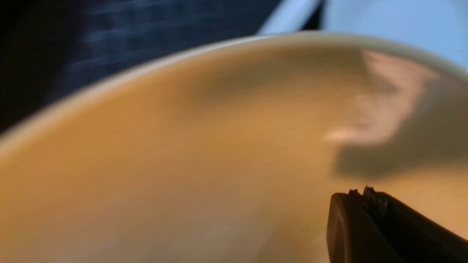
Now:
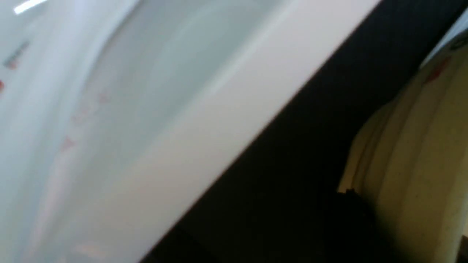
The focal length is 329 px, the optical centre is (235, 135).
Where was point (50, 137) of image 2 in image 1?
out of view
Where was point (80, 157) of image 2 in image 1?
out of view
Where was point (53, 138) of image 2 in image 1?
out of view
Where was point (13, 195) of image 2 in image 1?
out of view
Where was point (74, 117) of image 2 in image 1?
out of view
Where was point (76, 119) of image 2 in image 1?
out of view
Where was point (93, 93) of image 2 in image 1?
out of view
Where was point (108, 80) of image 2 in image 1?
out of view
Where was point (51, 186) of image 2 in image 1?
out of view
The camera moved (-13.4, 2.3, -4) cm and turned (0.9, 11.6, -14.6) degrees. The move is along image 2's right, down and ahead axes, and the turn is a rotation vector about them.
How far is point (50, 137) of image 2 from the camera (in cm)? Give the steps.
Same point in image 1: out of view, so can't triangulate
Depth ≈ 13.0 cm
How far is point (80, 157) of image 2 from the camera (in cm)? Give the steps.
Same point in image 1: out of view, so can't triangulate
Depth ≈ 13.2 cm
